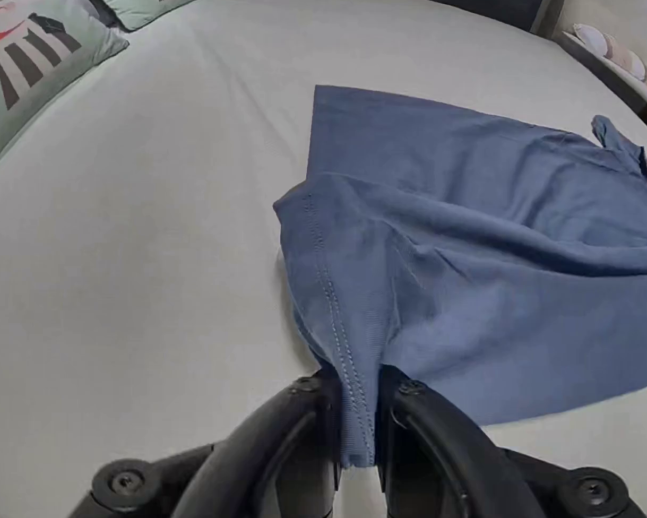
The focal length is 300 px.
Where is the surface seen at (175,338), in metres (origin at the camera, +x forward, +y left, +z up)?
(0.170, 0.092, -0.049)

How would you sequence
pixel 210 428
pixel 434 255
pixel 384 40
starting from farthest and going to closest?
pixel 384 40 → pixel 434 255 → pixel 210 428

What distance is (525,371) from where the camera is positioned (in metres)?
0.14

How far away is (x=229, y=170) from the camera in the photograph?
0.24m

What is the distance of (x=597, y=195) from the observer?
23.5 cm

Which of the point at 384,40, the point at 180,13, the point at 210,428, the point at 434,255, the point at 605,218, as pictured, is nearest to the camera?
the point at 210,428

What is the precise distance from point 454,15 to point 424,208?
97.9cm

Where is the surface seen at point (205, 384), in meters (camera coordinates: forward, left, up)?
(0.157, 0.069, -0.071)

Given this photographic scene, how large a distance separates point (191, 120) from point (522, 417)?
1.233ft

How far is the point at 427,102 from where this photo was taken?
30.1cm

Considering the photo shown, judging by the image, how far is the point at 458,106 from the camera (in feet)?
1.06

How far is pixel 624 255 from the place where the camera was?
0.598 ft

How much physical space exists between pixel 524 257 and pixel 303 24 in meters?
0.57

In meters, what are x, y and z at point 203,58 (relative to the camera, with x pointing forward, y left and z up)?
(0.372, 0.193, 0.297)

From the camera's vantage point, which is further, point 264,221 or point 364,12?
point 364,12

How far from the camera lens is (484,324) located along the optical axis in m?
0.16

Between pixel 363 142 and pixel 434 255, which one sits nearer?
pixel 434 255

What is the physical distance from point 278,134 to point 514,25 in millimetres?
3148

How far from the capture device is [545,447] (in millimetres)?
119

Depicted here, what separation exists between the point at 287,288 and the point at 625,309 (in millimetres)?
273

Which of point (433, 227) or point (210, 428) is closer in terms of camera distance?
point (210, 428)

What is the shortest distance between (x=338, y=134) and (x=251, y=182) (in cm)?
9.4

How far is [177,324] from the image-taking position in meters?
0.17
